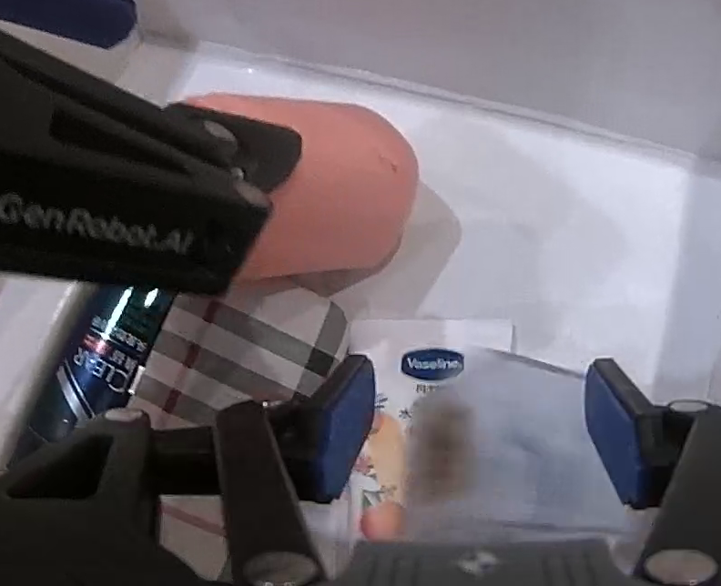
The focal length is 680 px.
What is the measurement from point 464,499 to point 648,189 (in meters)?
0.137

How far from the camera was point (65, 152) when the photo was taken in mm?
91

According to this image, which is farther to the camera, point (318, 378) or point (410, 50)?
point (410, 50)

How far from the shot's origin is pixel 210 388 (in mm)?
213

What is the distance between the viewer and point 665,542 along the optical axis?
0.201ft

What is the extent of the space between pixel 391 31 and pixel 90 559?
229 millimetres

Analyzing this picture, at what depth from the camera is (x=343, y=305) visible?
9.70 inches

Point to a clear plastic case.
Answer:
(521, 445)

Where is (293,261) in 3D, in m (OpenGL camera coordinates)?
(-0.020, 0.009, -0.202)

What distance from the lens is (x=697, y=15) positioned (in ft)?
0.584

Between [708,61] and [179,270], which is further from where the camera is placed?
[708,61]

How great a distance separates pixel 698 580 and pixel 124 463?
0.217 ft

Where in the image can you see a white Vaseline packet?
(433,365)

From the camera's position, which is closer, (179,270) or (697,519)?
(697,519)

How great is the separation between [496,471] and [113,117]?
15.5 centimetres

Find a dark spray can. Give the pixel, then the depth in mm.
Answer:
(106, 363), 222 mm

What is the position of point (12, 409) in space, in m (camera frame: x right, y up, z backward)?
(-0.128, -0.044, -0.223)

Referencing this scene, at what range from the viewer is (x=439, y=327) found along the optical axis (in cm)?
23.6

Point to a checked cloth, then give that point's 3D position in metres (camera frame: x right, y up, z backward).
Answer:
(256, 345), at (-0.034, -0.017, -0.220)

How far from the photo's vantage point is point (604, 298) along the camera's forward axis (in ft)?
0.766

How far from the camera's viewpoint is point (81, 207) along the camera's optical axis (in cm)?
9.7
